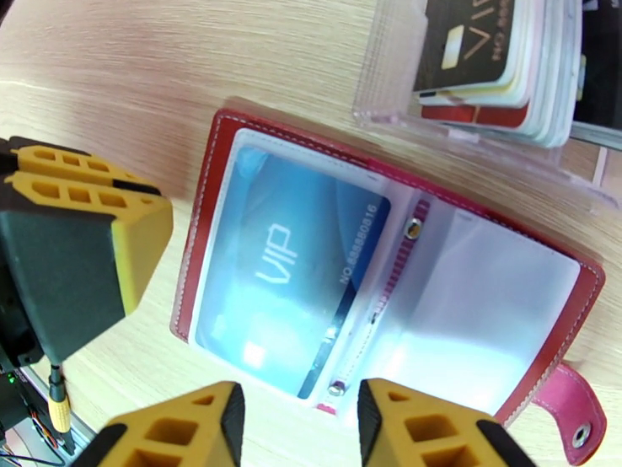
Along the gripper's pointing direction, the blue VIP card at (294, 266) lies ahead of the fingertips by 4.1 centimetres.
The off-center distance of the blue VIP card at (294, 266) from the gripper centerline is 0.3 centimetres to the left.
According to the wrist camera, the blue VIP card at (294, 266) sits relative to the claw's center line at 1.6 centimetres up.
